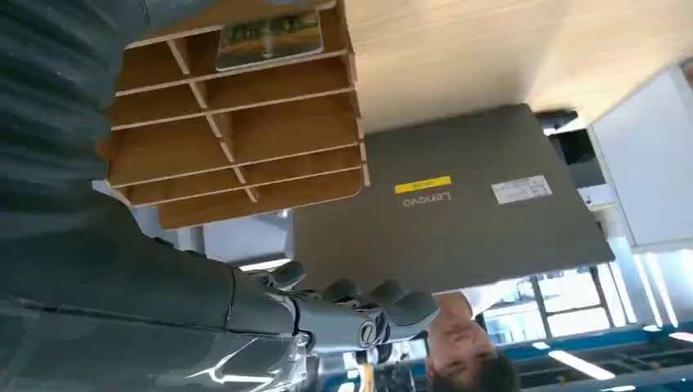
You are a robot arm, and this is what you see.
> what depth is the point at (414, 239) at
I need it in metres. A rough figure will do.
0.43
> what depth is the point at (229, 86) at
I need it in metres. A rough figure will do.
0.24
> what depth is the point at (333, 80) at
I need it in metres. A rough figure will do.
0.24
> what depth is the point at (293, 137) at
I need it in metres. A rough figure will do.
0.28
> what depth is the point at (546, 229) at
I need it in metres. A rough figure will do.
0.41
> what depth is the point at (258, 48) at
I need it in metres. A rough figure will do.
0.18
